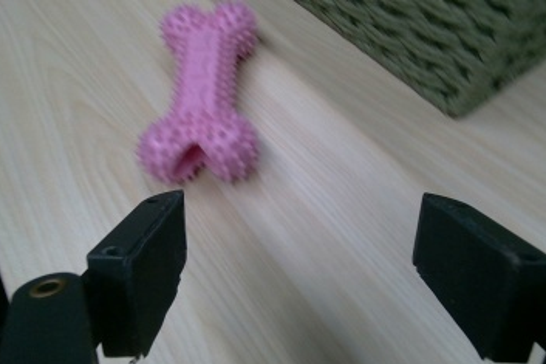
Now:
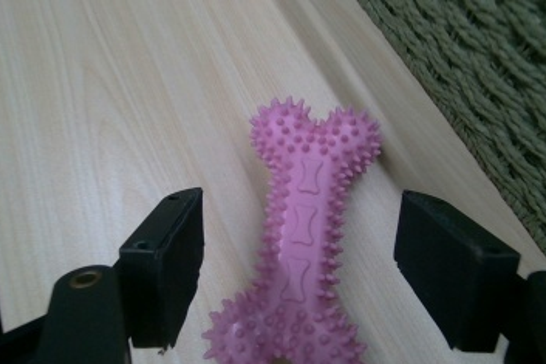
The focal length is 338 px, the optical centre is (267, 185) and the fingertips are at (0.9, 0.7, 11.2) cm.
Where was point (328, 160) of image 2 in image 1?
[218, 31]
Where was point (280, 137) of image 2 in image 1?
[179, 24]
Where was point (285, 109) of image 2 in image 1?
[180, 8]
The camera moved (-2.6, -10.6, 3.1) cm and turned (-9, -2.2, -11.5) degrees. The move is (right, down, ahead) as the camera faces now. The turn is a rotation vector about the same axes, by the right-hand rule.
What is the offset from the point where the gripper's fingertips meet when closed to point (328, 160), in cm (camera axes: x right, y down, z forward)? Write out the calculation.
Match in image 1: (218, 31)
Lens distortion: small
With the camera's turn undone = (218, 31) rotated by (9, 2.2, 11.5) degrees = (267, -44)
Disparity in y = -44 - 160 = -204 px
Pixels from centre = -44 - 185 = -229 px
Depth = (focal length · move down - pixels from centre · move ahead) / disparity = (338 · (-10.6) - (-229) · 3.1) / (-204) = (-3582.8 - (-709.9)) / (-204) = -2872.9 / (-204) = 14.1 cm
Right of the camera = (x - centre x) · depth / focal length = (328 - 267) · 14.1 / 338 = 2.5 cm
Down from the camera = (y - centre y) · depth / focal length = (160 - 185) · 14.1 / 338 = -1.0 cm
Offset = (right, down, depth) - fingertips = (2.5, -1.0, 14.1) - (0.9, 0.7, 11.2) = (1.6, -1.7, 2.9) cm
Would closing now pinch that exact spot? no
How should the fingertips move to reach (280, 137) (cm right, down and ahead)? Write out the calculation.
Match in image 1: (179, 24)
Lens distortion: small
With the camera's turn undone = (179, 24) rotated by (9, 2.2, 11.5) degrees = (227, -60)
Disparity in y = -60 - 137 = -197 px
Pixels from centre = -60 - 185 = -245 px
Depth = (focal length · move down - pixels from centre · move ahead) / disparity = (338 · (-10.6) - (-245) · 3.1) / (-197) = (-3582.8 - (-759.5)) / (-197) = -2823.3 / (-197) = 14.3 cm
Right of the camera = (x - centre x) · depth / focal length = (280 - 267) · 14.3 / 338 = 0.6 cm
Down from the camera = (y - centre y) · depth / focal length = (137 - 185) · 14.3 / 338 = -2.0 cm
Offset = (right, down, depth) - fingertips = (0.6, -2.0, 14.3) - (0.9, 0.7, 11.2) = (-0.3, -2.7, 3.1) cm
Would closing now pinch that exact spot? no
